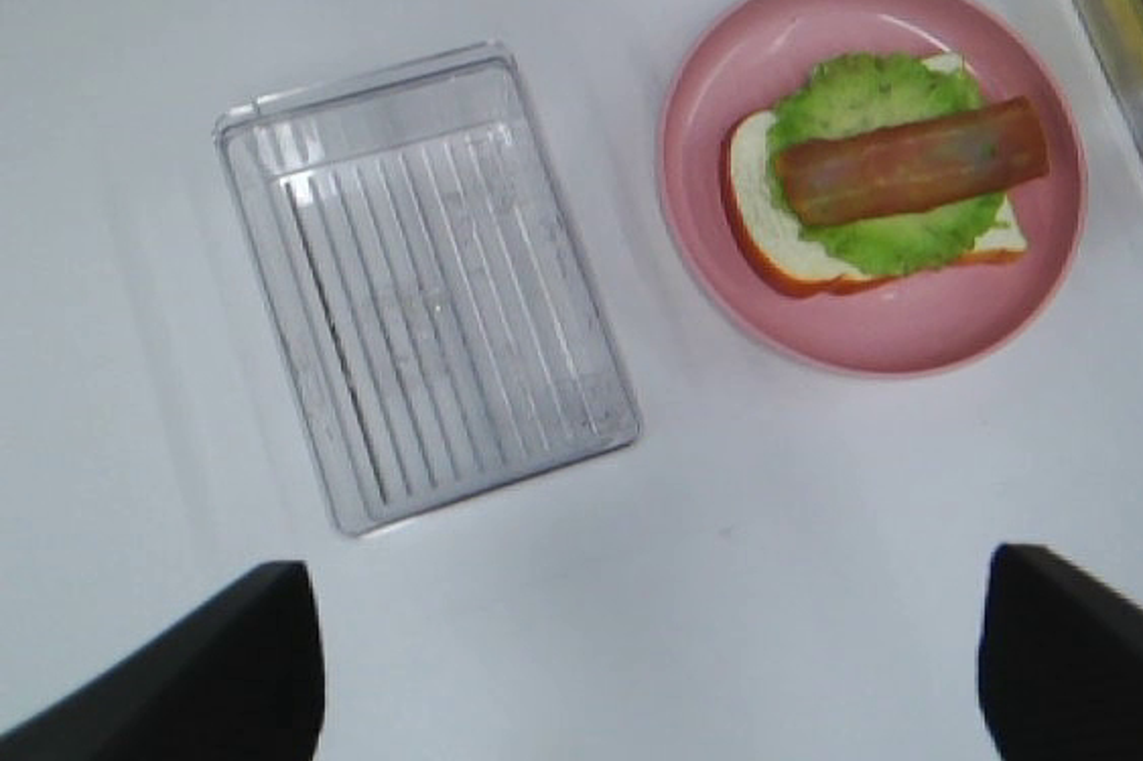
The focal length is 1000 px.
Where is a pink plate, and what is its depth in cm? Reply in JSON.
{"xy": [930, 321], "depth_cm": 48.9}
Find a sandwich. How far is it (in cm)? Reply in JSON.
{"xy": [867, 181], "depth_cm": 46.7}
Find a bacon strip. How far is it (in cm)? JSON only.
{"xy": [922, 165], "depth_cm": 46.9}
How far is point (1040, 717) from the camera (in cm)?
10.6
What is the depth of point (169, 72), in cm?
48.4
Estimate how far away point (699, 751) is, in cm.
44.4
